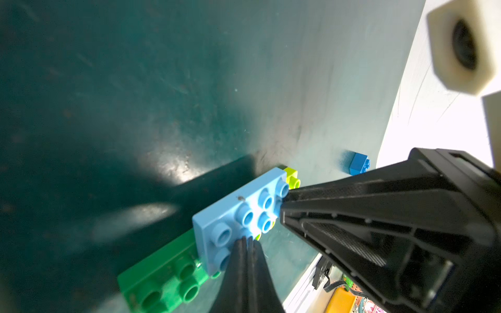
Give the horizontal offset in the image from the fingertips to the light blue brick located at x=238, y=216. I need it in mm. No need to be exact. Return JSON. Count right as positive.
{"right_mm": -5}
Sideways distance, fingertips to the dark green brick located at x=162, y=278 in mm? No need to be exact. Return JSON. Count right as positive.
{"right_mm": -37}
Checking: how far is the dark green brick located at x=162, y=278 from my camera right now in mm? No need to be exact. Return JSON.
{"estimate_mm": 75}
